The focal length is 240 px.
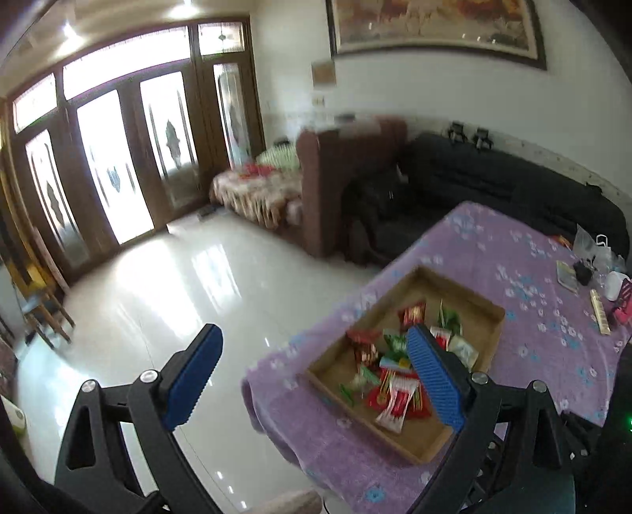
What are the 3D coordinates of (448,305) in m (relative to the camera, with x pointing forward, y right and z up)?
(0.396, 0.248, -0.082)

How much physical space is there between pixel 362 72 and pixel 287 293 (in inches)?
77.19

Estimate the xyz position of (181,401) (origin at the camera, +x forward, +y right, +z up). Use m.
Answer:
(0.065, -0.046, -0.049)

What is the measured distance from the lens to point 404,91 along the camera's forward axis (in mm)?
1503

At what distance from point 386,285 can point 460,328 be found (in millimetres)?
165

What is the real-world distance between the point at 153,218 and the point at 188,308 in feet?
4.990

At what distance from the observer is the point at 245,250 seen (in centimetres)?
193.5

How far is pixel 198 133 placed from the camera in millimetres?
2339

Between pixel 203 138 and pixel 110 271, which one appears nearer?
pixel 110 271

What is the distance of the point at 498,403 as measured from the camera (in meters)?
0.052

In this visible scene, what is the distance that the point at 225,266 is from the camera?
1789 millimetres

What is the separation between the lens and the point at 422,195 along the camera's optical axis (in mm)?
1528

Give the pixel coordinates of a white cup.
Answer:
[616, 284]

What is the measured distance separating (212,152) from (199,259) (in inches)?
58.98

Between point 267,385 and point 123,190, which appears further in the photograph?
point 123,190

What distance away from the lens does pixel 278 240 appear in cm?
199.3

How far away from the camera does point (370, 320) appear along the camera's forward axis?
14.79 inches

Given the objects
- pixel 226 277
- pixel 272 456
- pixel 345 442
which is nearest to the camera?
pixel 345 442
